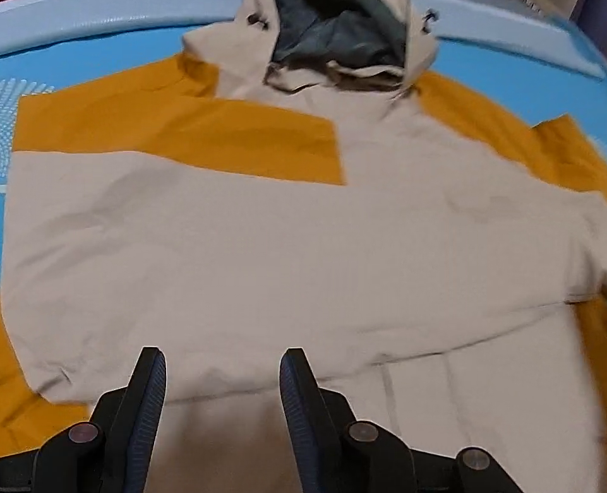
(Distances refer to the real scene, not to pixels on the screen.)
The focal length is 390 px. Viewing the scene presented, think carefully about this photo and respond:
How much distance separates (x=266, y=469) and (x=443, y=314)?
0.161m

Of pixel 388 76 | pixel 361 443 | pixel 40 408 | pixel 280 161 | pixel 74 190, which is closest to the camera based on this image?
pixel 361 443

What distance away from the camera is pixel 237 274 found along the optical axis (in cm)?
24.7

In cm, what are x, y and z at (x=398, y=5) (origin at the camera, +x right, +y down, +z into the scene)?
(11.7, -25.8, 35.8)

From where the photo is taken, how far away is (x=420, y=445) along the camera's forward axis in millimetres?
218

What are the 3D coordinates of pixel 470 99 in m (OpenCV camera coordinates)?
(0.213, -0.177, 0.426)

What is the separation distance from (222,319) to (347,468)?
0.168 m

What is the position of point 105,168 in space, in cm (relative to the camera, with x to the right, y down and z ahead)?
(-13.7, -5.6, 24.5)

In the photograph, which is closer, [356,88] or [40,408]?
[40,408]

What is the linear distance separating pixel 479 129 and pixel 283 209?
0.277 metres

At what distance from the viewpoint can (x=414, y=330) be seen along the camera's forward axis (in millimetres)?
257

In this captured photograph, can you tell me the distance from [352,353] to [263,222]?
0.107 metres

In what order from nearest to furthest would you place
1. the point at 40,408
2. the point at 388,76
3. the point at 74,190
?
the point at 40,408 → the point at 74,190 → the point at 388,76

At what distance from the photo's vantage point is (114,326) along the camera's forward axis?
208 mm

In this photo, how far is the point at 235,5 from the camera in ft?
1.401

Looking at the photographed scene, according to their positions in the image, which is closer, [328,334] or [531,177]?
[328,334]

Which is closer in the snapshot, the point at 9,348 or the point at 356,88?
the point at 9,348

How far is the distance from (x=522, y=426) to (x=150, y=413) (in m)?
0.272

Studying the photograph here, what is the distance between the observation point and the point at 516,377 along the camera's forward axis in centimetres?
25.9

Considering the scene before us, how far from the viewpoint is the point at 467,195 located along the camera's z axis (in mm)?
336

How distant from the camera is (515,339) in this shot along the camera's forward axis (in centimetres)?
27.6

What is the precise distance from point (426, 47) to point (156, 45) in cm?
29.4

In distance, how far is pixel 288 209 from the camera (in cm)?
28.1
